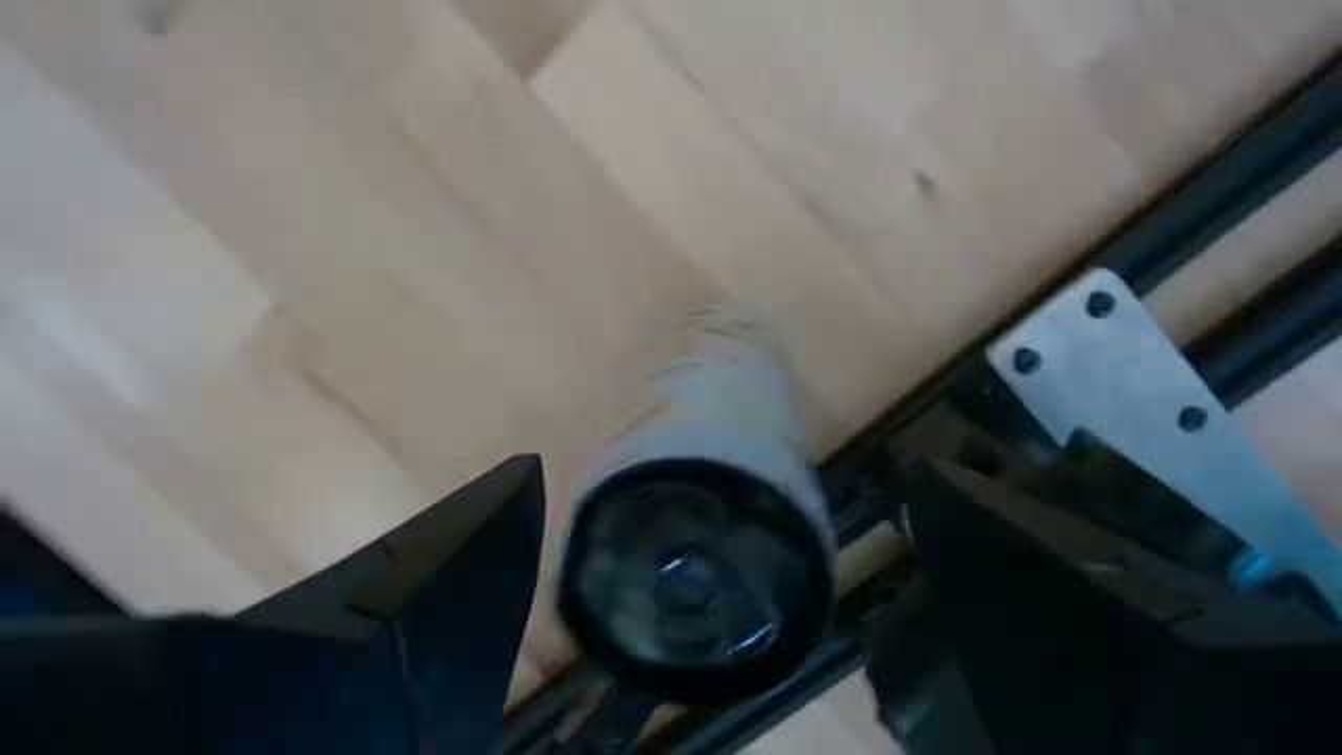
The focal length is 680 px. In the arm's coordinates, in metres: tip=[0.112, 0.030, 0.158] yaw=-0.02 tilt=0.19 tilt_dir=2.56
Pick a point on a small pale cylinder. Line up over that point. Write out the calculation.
Small pale cylinder: at (688, 523)
Where the gripper would land: (762, 317)
Error right in the image: about -0.009 m
Error up in the image: about -0.013 m
Image right, in the arm's axes = (cos(yaw), sin(yaw)) = (cos(-0.02), sin(-0.02)) = (1.000, -0.020)
Image up, in the arm's axes = (-sin(yaw), cos(yaw)) = (0.020, 1.000)
Move = error right * image right + error up * image up = -0.009 * (1.000, -0.020) + (-0.013) * (0.020, 1.000) = (-0.009, -0.013) m
Goal = tip + move = (0.112, 0.030) + (-0.009, -0.013) = (0.103, 0.017) m
Length of the move = sqrt((-0.009)^2 + (-0.013)^2) = 0.016 m
Lined up to begin with (within 0.02 m)? 0.016 < 0.02, so yes
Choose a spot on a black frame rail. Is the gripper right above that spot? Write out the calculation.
Black frame rail: at (1175, 210)
Where the gripper would land: (762, 317)
Error right in the image: about 0.140 m
Error up in the image: about 0.043 m
Image right, in the arm's axes = (cos(yaw), sin(yaw)) = (cos(-0.02), sin(-0.02)) = (1.000, -0.020)
Image up, in the arm's axes = (-sin(yaw), cos(yaw)) = (0.020, 1.000)
Move = error right * image right + error up * image up = 0.140 * (1.000, -0.020) + 0.043 * (0.020, 1.000) = (0.141, 0.040) m
Goal = tip + move = (0.112, 0.030) + (0.141, 0.040) = (0.253, 0.070) m
Length of the move = sqrt(0.141^2 + 0.040^2) = 0.147 m
Lined up (within 0.02 m)? 0.147 >= 0.02, so no
